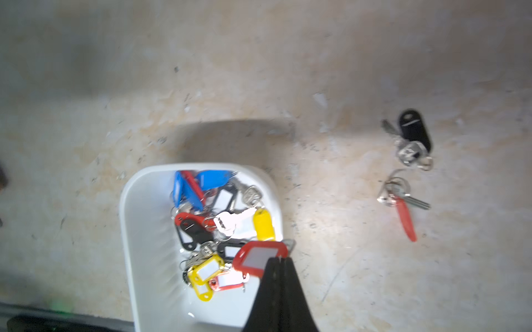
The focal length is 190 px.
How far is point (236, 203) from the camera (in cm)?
23.5
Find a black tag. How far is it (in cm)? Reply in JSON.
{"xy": [411, 120], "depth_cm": 19.4}
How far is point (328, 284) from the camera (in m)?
0.23
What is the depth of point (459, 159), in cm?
19.3
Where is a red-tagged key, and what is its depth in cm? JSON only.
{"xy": [403, 211], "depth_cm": 20.6}
